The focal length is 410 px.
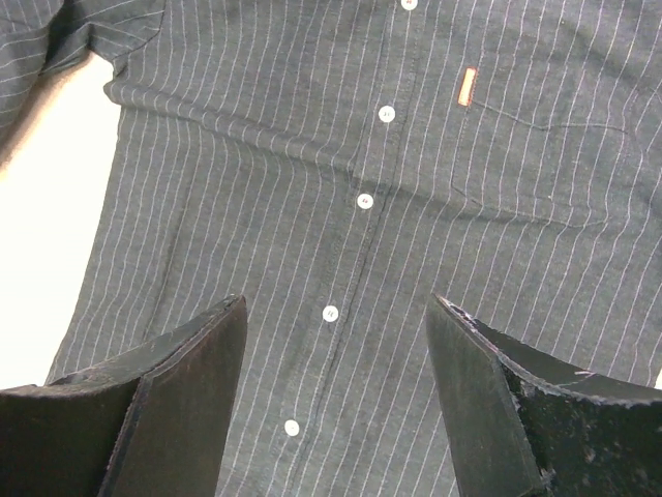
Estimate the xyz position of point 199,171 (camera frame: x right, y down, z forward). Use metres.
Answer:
(-0.114, -0.068, 0.331)

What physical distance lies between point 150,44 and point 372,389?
0.335 metres

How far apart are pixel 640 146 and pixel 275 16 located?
28.0cm

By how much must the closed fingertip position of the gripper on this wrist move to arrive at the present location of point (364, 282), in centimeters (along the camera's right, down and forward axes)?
(2.0, 0.2, 15.1)

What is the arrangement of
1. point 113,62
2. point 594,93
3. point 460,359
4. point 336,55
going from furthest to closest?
point 113,62, point 336,55, point 594,93, point 460,359

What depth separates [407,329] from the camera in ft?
0.965

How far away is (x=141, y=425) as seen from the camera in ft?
0.230

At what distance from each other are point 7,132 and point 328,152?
11.82 inches

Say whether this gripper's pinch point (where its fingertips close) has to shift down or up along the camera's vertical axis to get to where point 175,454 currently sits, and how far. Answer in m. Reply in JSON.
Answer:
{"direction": "down", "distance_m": 0.024}

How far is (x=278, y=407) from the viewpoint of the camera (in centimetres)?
31.1

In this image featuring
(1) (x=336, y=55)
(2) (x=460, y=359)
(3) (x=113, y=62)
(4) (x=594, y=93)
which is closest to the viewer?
(2) (x=460, y=359)

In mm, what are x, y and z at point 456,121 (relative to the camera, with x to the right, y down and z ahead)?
(84, -95, 290)

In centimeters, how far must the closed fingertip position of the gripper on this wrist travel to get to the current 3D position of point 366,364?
16.3

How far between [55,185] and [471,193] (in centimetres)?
35.7

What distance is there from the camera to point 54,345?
1.170 feet

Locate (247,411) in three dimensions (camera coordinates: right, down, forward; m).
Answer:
(-0.072, 0.122, 0.316)

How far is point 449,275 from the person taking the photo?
0.948 ft

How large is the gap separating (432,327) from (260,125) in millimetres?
240

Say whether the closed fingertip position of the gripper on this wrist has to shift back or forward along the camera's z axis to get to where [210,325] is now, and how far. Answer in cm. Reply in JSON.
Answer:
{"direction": "back", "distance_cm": 4.0}

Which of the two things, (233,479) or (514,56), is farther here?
(233,479)

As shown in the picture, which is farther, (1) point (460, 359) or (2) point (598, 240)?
(2) point (598, 240)

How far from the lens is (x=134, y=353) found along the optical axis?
0.092 meters

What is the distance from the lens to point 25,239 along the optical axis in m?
0.367

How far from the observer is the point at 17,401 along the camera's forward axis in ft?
0.143

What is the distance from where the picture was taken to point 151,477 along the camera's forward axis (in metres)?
0.075

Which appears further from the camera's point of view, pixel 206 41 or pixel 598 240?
pixel 206 41

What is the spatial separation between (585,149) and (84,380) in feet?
0.997
